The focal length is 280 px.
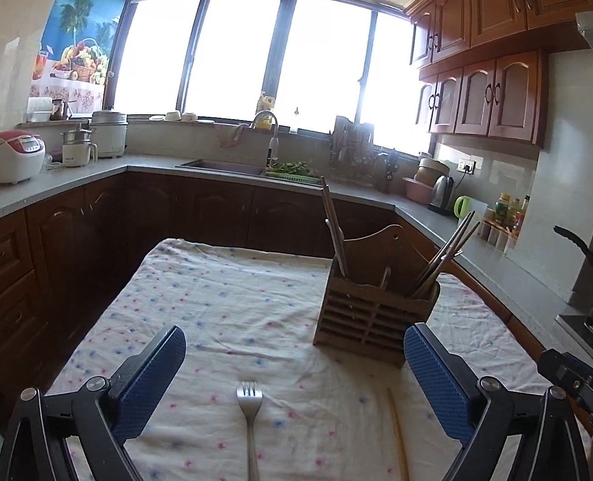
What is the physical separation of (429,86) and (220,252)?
1772 millimetres

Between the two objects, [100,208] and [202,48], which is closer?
[100,208]

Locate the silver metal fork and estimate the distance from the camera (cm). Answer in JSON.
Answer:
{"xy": [253, 452], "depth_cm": 21.1}

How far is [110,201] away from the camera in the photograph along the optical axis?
116.0 centimetres

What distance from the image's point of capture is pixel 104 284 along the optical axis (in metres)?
1.204

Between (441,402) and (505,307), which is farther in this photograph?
(505,307)

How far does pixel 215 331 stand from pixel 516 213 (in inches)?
53.38

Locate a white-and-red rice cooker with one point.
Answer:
(13,156)

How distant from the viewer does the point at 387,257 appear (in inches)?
15.14

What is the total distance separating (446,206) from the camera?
1.406 metres

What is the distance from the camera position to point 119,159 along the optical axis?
1.422 meters

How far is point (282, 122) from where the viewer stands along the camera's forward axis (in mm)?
1865

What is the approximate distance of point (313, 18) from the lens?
163.2 cm

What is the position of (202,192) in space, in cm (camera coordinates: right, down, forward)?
(-46.2, -23.8, 131.9)

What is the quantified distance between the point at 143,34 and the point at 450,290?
2605 mm

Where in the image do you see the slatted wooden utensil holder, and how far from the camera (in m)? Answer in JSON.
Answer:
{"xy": [371, 316], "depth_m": 0.351}

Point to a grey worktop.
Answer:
[33, 185]

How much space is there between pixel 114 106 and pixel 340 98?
1817mm

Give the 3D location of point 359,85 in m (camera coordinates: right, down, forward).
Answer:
(0.469, -1.156, 1.820)

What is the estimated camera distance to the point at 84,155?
107.8cm

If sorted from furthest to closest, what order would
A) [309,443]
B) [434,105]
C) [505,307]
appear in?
[434,105]
[505,307]
[309,443]
